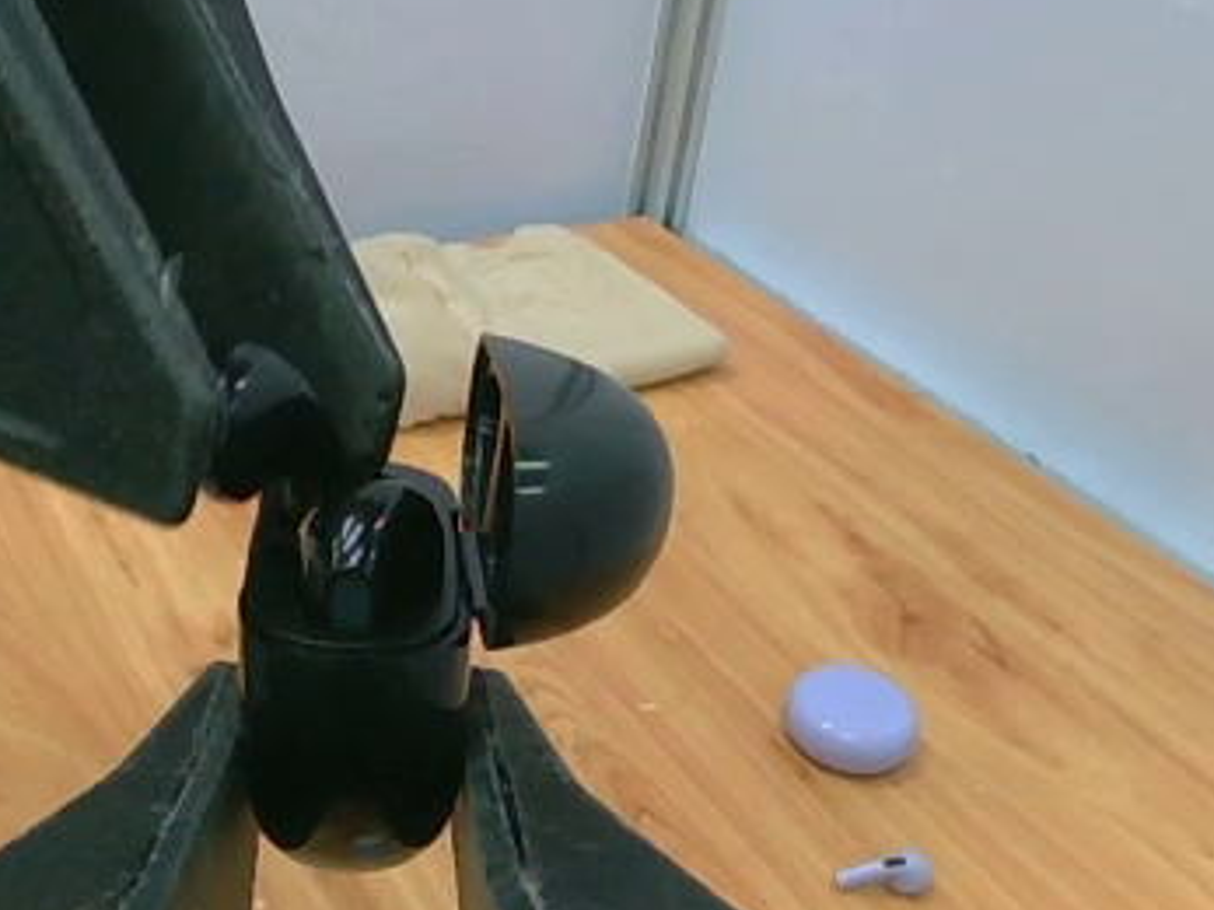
Q: How wide is the purple disc @ (855, 722) where the fingers would close on it, in cm? No need to be exact. Return JSON.
A: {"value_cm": 5}
